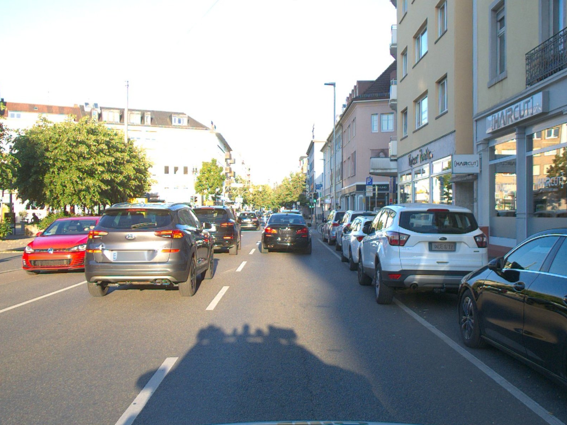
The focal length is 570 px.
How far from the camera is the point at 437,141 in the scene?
24636 mm

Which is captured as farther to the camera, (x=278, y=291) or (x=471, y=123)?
(x=471, y=123)

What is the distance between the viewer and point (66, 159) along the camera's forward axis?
111ft

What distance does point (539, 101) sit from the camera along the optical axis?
1435 cm

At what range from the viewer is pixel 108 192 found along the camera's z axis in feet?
129

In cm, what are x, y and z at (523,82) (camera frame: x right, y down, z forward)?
(667, -344, 1579)

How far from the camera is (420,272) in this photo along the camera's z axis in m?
9.03

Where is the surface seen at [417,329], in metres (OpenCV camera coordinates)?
(1.78, 1.48, 7.57)

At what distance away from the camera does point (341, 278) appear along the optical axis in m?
13.6

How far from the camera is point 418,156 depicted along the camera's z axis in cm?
2799

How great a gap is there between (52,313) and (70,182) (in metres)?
26.8

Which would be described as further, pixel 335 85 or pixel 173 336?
pixel 335 85

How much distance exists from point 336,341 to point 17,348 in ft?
11.9

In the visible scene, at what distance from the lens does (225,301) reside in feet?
32.4

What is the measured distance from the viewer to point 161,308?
9.24 metres

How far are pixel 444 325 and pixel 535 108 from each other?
8.95m

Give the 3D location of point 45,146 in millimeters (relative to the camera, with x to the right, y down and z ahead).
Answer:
(-13690, -3608, 33127)

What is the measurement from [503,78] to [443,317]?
35.8 feet

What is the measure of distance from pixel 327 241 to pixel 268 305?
20913 mm

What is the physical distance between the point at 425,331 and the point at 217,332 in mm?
2693

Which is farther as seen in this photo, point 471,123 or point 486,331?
point 471,123

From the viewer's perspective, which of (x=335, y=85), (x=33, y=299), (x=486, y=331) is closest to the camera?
(x=486, y=331)

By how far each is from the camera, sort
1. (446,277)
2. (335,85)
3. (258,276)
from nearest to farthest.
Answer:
(446,277) < (258,276) < (335,85)
